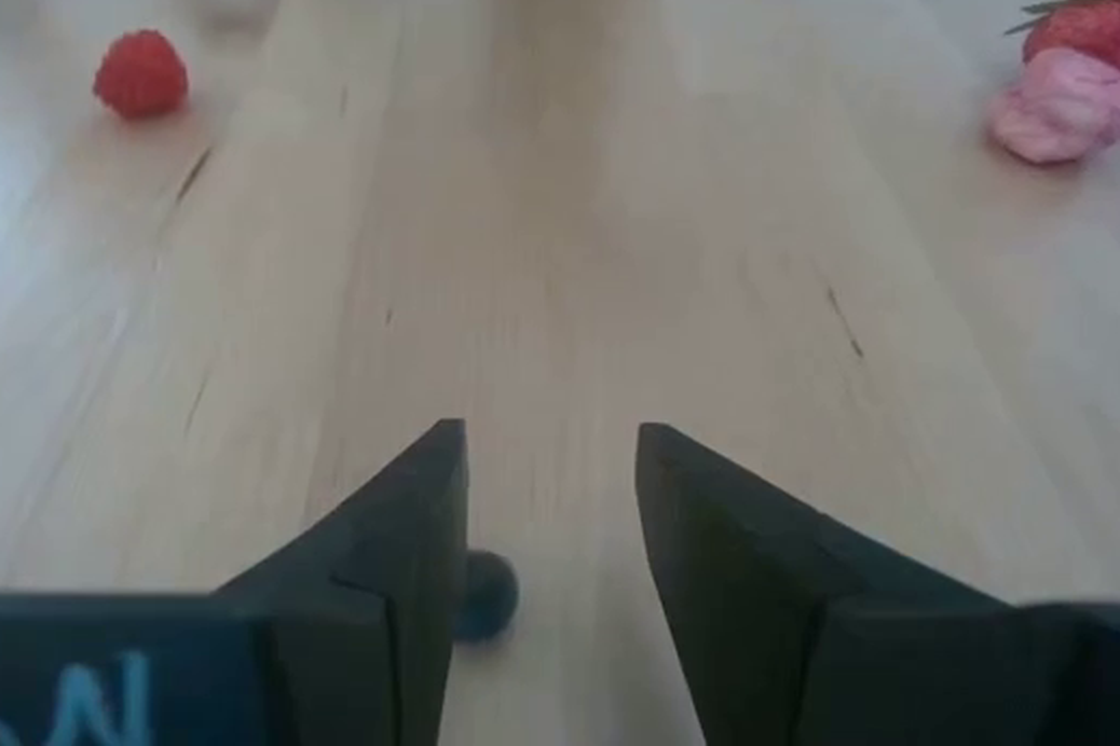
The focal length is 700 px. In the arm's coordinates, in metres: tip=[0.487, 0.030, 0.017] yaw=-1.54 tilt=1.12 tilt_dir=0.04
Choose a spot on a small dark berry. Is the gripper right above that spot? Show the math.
Small dark berry: at (486, 596)
Where the gripper would land: (545, 545)
Gap right in the image: about -0.010 m
Gap up in the image: about -0.011 m
Image right, in the arm's axes = (cos(yaw), sin(yaw)) = (cos(-1.54), sin(-1.54)) = (0.031, -1.000)
Image up, in the arm's axes = (-sin(yaw), cos(yaw)) = (1.000, 0.031)
Move = gap right * image right + gap up * image up = -0.010 * (0.031, -1.000) + (-0.011) * (1.000, 0.031) = (-0.011, 0.010) m
New position = tip + move = (0.487, 0.030) + (-0.011, 0.010) = (0.476, 0.040) m
Distance to move = sqrt((-0.011)^2 + 0.010^2) = 0.015 m
Lined up (within 0.02 m)? 0.015 < 0.02, so yes
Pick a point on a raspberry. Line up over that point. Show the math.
Raspberry: at (139, 72)
Where the gripper would land: (545, 545)
Gap right in the image: about -0.114 m
Gap up in the image: about 0.145 m
Image right, in the arm's axes = (cos(yaw), sin(yaw)) = (cos(-1.54), sin(-1.54)) = (0.031, -1.000)
Image up, in the arm's axes = (-sin(yaw), cos(yaw)) = (1.000, 0.031)
Move = gap right * image right + gap up * image up = -0.114 * (0.031, -1.000) + 0.145 * (1.000, 0.031) = (0.141, 0.118) m
New position = tip + move = (0.487, 0.030) + (0.141, 0.118) = (0.628, 0.148) m
Distance to move = sqrt(0.141^2 + 0.118^2) = 0.184 m
Already lined up (within 0.02 m)? 0.184 >= 0.02, so no
